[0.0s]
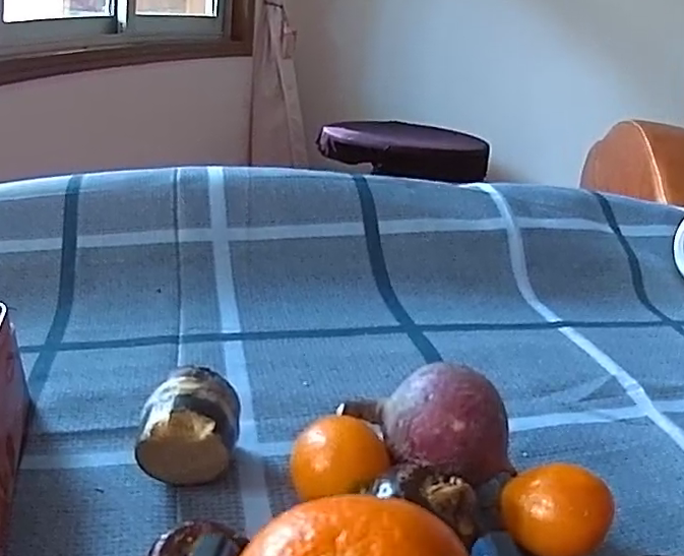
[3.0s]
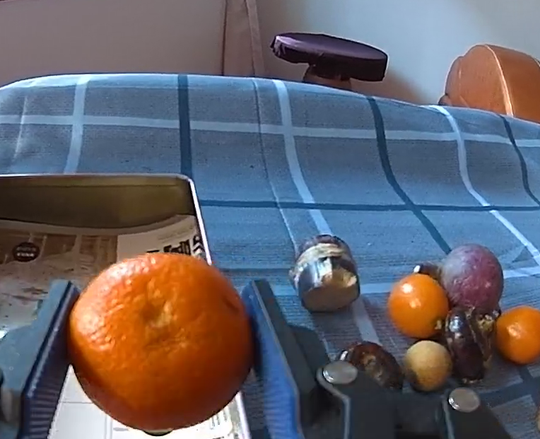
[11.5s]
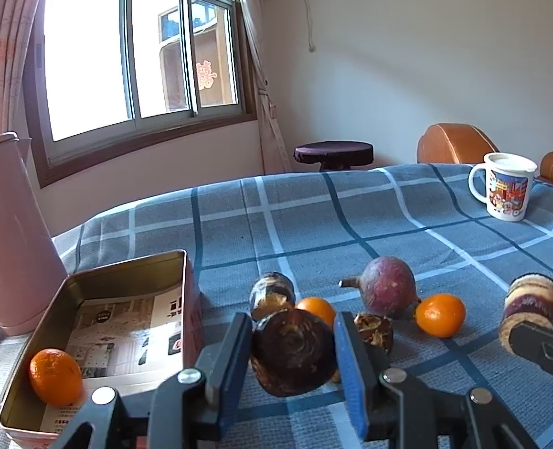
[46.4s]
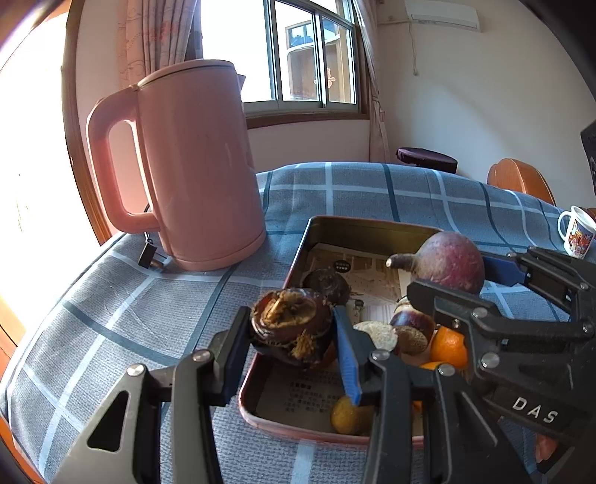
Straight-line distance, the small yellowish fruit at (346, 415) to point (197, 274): 213 millimetres.
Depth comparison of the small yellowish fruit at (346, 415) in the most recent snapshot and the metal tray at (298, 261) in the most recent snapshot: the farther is the metal tray.
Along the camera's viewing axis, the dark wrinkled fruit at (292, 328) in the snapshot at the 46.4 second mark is 97 millimetres out.
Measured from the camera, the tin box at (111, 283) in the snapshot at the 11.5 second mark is 279 millimetres away.
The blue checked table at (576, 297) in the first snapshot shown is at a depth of 438 millimetres.
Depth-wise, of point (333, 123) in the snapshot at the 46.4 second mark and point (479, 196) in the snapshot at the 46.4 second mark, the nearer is point (479, 196) in the snapshot at the 46.4 second mark.
